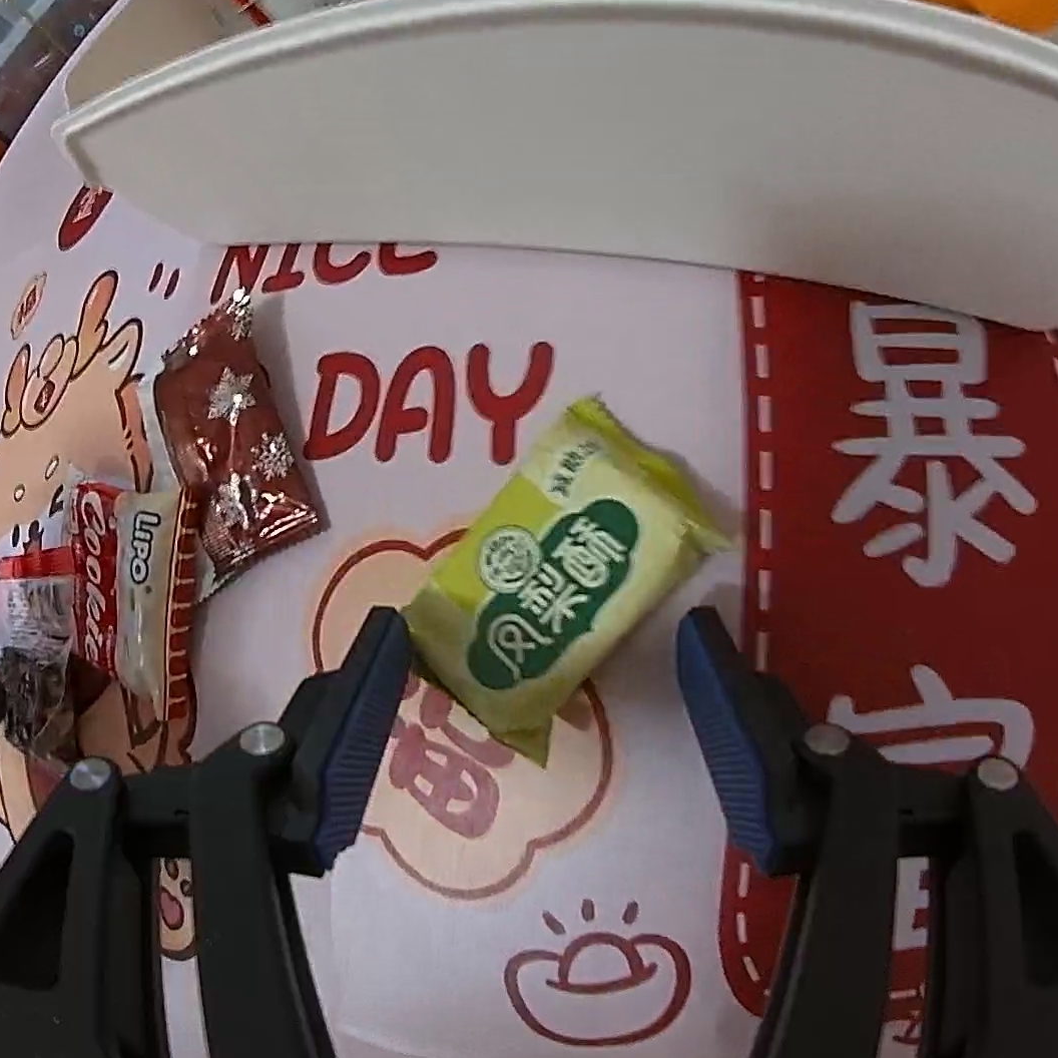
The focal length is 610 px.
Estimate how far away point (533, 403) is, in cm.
14.9
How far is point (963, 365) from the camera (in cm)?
12.4
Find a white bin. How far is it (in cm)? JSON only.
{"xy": [887, 143], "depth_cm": 8.1}
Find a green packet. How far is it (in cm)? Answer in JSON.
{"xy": [597, 523], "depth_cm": 11.9}
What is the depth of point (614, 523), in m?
0.118
